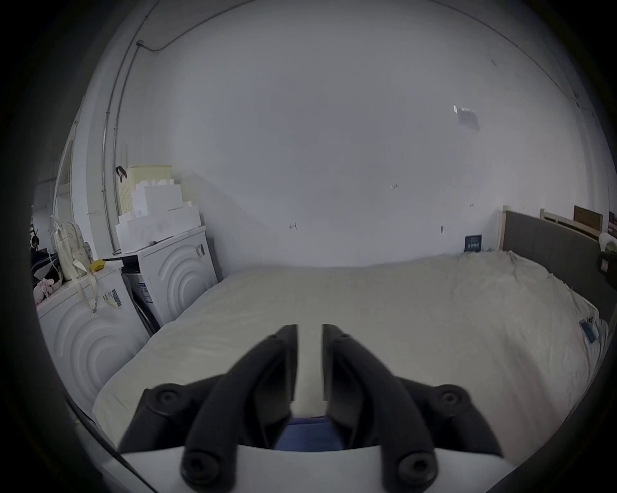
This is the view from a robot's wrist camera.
1. Not the pixel distance, the real one: how far is pixel (199, 179) from pixel (275, 323), in inches? Round it.
about 46 in
2. Tell me how far into the scene pixel (275, 323) sits, measured from the camera. In inches, please. Round it.
about 25 in
3. How far away from the viewer does pixel (222, 205) sit, in inches? Round it.
about 46 in
4. Next, the distance between pixel (274, 268) and pixel (222, 205). In inches, please. Round it.
about 23 in
